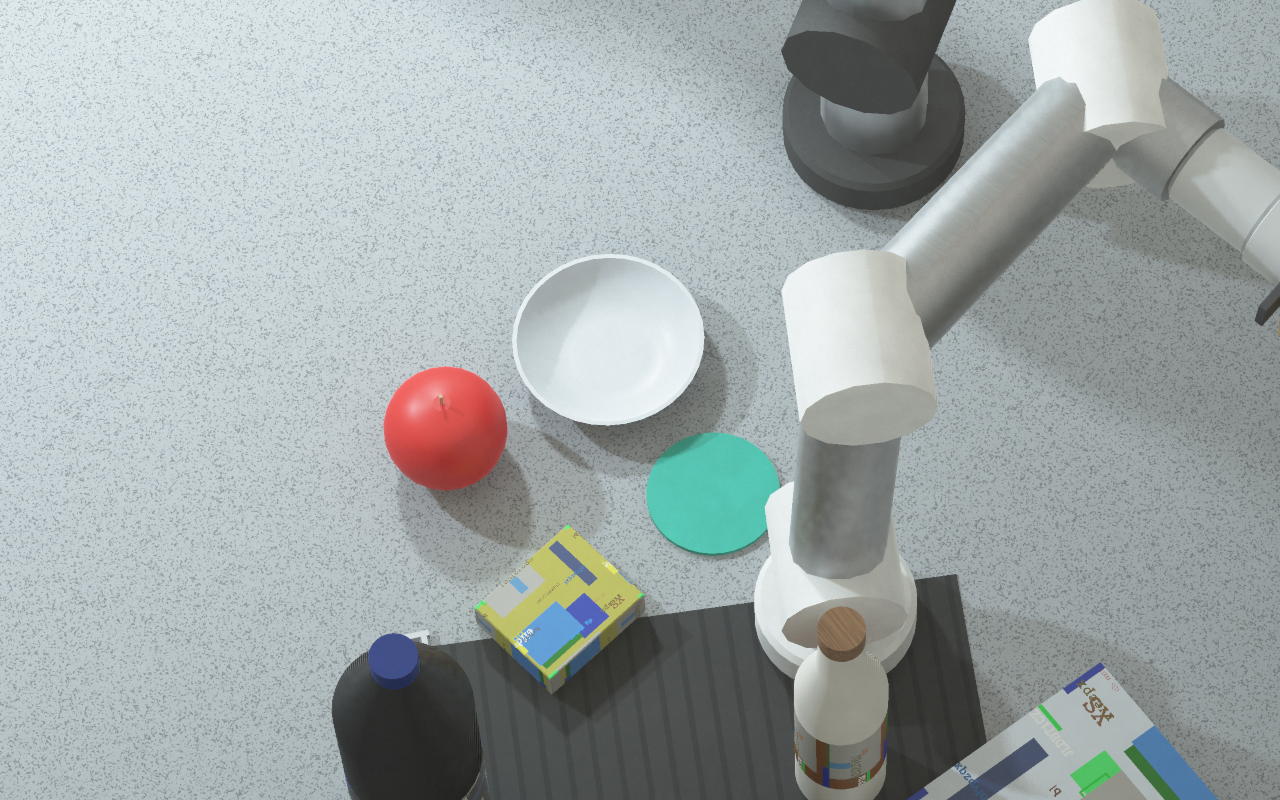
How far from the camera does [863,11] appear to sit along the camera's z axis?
3271 millimetres

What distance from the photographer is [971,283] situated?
2983 mm

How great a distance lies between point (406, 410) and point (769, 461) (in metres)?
0.251

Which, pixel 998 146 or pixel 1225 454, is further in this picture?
pixel 1225 454

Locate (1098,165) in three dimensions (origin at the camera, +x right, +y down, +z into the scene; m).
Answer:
(0.281, -0.144, 3.050)

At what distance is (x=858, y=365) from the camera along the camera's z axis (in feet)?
9.581

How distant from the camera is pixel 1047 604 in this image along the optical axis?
3.325 meters

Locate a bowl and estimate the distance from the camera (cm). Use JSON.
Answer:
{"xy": [608, 339], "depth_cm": 341.9}

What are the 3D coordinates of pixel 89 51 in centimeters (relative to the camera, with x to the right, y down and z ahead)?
(-39.1, -24.8, 353.9)

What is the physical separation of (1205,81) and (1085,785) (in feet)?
1.800

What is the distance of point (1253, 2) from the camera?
3526mm

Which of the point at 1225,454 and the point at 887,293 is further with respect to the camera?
the point at 1225,454

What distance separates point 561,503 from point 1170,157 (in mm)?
546

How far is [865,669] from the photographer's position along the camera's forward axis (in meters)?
3.113

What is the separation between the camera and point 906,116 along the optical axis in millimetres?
3408

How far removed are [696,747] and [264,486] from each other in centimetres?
35.2

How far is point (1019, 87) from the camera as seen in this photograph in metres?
3.501
